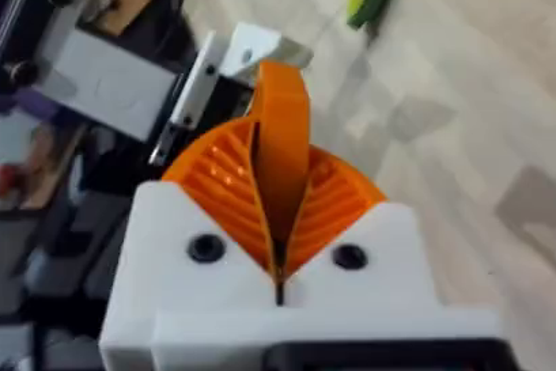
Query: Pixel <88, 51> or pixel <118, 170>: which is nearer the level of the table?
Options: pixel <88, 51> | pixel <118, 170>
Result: pixel <118, 170>
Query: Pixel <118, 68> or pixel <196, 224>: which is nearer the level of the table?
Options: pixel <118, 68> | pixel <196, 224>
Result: pixel <118, 68>
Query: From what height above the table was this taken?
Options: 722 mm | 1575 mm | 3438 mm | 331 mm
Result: 331 mm
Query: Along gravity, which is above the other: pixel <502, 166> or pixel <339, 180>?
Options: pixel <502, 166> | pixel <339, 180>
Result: pixel <339, 180>
